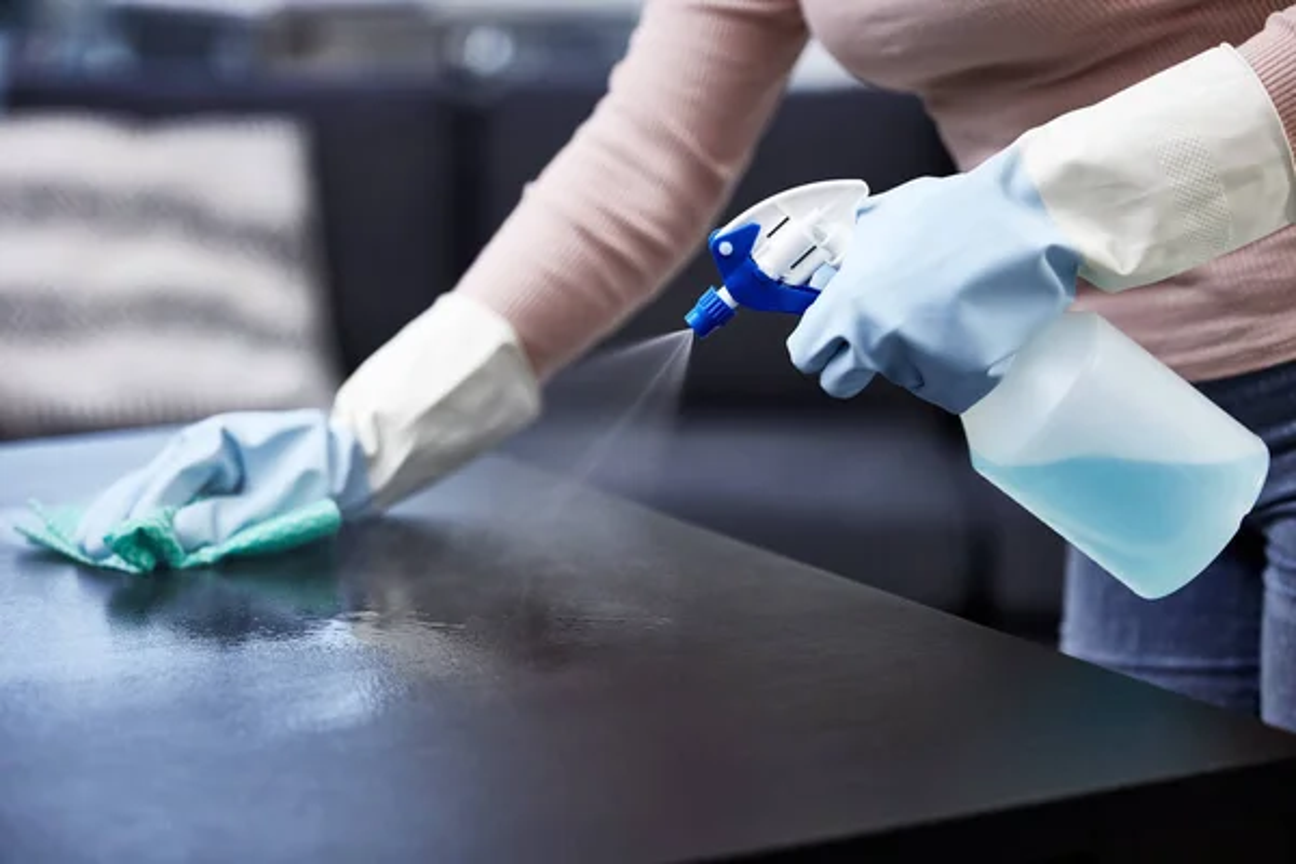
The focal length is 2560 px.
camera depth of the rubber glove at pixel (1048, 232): 103.4 centimeters.
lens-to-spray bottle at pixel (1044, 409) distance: 104.7 centimeters.
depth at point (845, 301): 103.7 centimeters.
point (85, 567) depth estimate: 124.7 centimeters.
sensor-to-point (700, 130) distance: 138.2 centimeters.
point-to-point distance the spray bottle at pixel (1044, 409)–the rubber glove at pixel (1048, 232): 7.3 centimeters.
